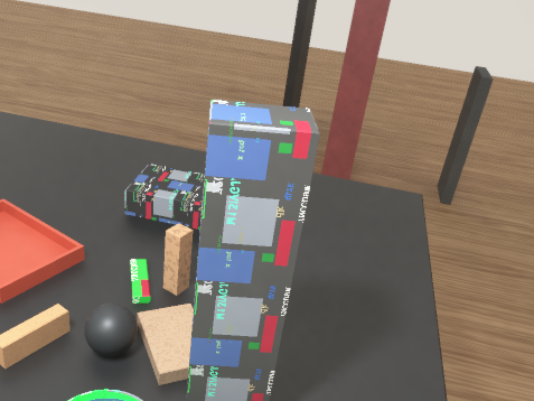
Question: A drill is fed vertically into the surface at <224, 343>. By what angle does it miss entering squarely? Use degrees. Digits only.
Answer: 90

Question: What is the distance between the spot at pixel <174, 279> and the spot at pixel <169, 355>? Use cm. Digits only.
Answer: 8.5

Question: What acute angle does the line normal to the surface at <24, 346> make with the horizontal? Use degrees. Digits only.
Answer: 0

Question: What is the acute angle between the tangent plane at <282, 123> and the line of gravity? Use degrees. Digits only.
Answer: 89

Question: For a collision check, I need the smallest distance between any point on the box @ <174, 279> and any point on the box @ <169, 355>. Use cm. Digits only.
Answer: 2.5

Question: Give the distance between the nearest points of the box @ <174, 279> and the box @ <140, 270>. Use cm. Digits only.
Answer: 1.2

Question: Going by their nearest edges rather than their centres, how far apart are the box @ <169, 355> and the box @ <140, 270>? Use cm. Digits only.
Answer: 2.2

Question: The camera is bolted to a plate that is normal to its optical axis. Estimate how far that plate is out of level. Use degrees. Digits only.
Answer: 62

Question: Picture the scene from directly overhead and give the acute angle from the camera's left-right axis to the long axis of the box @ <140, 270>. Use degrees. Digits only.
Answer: 75

